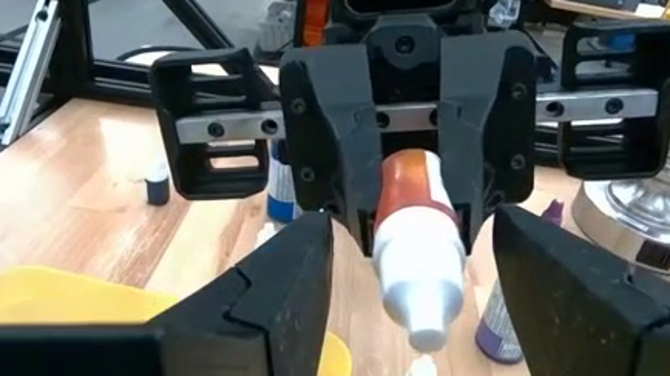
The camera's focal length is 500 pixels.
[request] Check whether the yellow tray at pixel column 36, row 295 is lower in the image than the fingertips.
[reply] Yep.
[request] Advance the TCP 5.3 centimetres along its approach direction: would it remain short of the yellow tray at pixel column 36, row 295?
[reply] Yep.
